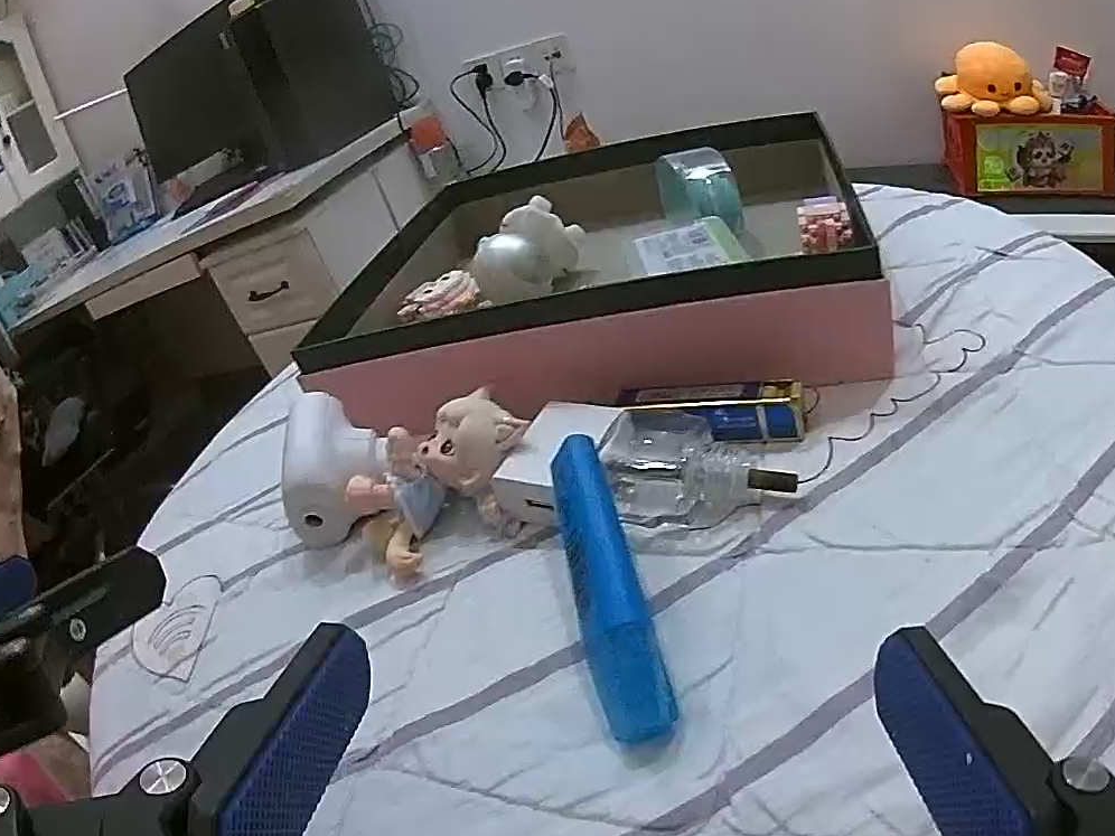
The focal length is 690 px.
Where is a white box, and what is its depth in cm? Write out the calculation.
Location: (521, 482)
Opposite edges: (513, 518), (583, 404)
Span in the image = √((583 - 513)² + (518 - 404)²) = 134 px
Actual span ≈ 5.5 cm
Depth = focal length · actual span / span in the image = 690 · 5.5 / 134 = 28.3 cm
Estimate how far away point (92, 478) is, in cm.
156.7
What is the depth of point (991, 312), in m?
0.288
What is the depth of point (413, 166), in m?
1.394
